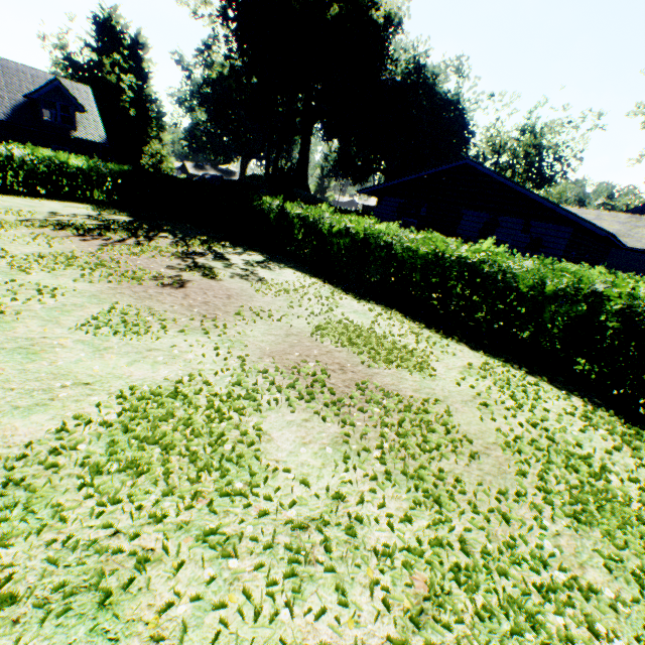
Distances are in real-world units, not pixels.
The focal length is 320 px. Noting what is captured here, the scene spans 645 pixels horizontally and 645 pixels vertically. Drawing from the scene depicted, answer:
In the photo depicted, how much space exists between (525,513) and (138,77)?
2934 inches

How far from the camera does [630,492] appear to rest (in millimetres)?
4266

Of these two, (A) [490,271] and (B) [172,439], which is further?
(A) [490,271]

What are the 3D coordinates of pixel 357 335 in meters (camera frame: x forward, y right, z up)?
(7.31, 0.79, -0.29)

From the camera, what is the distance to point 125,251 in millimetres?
10203

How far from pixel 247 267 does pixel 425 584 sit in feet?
33.9

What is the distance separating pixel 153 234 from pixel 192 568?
14.1 metres

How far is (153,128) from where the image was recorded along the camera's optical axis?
189 feet

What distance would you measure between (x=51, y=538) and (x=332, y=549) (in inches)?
87.1

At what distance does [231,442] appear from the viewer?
360cm

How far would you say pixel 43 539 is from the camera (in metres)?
2.53

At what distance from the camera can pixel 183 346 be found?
5797 mm

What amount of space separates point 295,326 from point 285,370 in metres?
2.01

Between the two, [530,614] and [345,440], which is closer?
[530,614]

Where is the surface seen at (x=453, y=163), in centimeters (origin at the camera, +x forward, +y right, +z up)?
(1582, 640, 779)

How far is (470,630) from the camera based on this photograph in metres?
2.37

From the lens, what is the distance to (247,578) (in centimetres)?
242

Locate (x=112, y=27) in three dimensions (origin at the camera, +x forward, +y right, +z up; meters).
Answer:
(47.81, -31.15, 43.70)

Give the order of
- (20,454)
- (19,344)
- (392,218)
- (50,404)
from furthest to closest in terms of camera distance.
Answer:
(392,218), (19,344), (50,404), (20,454)

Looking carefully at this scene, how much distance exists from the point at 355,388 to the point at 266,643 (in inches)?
133

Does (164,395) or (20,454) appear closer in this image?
(20,454)

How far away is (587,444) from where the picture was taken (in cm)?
505

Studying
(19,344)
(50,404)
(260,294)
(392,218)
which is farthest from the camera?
(392,218)
